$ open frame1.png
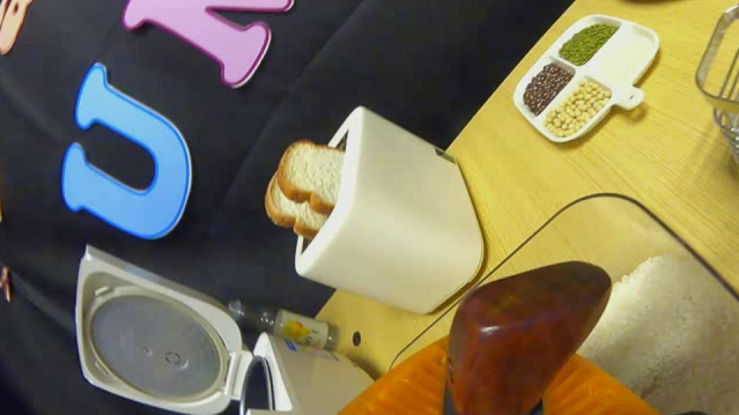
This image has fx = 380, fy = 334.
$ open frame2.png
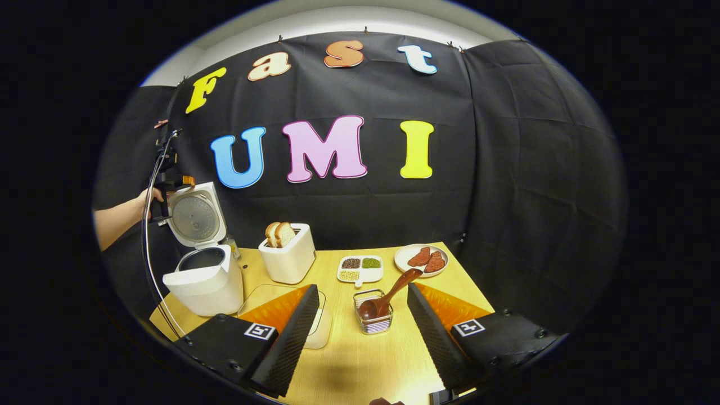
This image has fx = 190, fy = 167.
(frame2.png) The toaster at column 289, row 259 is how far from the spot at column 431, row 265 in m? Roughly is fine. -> It comes to 0.47m.
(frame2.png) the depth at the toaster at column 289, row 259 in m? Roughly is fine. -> About 0.50m from the camera.
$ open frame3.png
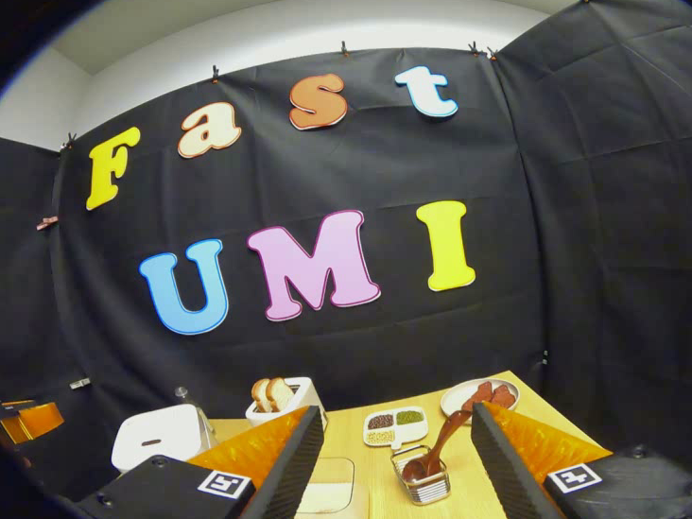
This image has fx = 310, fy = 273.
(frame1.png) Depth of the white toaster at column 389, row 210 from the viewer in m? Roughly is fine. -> Estimated at 0.31m.
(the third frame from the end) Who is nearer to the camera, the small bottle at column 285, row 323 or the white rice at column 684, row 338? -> The white rice sits closer.
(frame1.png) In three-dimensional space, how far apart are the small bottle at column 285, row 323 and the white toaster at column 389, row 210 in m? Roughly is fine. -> Estimated: 0.36m.
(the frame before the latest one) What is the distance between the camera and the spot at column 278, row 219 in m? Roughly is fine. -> Approximately 0.80m.
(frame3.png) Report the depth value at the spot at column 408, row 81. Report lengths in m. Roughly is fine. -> Estimated at 0.98m.
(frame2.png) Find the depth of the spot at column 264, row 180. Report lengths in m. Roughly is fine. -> It's about 0.74m away.
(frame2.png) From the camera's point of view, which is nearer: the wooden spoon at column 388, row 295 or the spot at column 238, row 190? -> The wooden spoon at column 388, row 295, it seems.
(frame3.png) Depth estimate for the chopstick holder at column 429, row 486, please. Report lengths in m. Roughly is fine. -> Roughly 0.33m from the viewpoint.
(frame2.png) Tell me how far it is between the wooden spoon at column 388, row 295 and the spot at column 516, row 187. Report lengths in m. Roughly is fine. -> Roughly 0.79m.
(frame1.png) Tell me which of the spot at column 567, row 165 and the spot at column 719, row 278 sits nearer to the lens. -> Going with the spot at column 719, row 278.
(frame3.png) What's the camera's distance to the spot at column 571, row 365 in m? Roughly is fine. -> 0.80m from the camera.
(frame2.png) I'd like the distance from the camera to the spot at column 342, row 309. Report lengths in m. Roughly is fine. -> About 0.43m from the camera.
